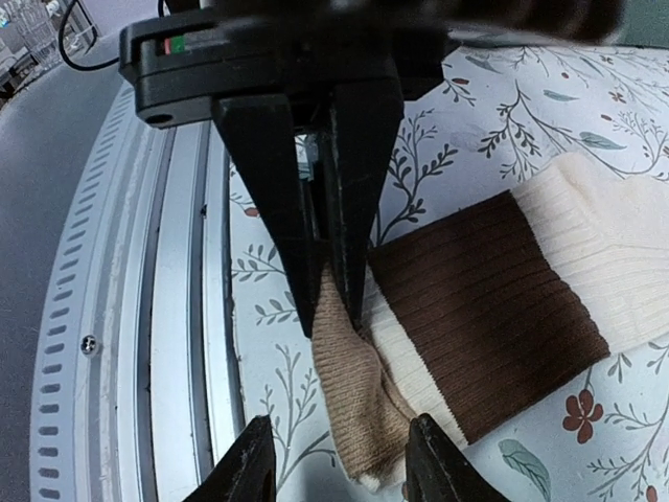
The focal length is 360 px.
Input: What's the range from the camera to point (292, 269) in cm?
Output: 10.2
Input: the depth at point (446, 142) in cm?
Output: 17.6
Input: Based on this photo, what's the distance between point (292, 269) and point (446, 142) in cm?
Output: 11.9
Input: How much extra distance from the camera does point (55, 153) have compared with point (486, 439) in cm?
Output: 16.1
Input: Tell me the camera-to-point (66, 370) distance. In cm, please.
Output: 13.8
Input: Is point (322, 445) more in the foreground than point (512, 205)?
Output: yep
